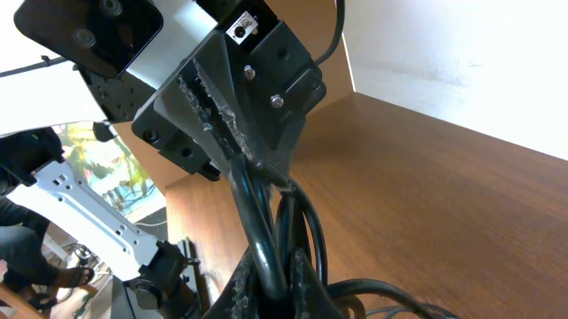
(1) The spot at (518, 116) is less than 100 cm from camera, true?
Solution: Yes.
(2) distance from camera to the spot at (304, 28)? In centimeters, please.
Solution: 98.9
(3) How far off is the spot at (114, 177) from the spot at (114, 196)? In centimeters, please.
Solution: 18.6
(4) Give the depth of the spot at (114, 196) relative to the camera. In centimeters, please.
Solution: 260.5
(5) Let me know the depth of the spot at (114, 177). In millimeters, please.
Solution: 2550
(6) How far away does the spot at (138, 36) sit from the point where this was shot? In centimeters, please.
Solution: 13.8
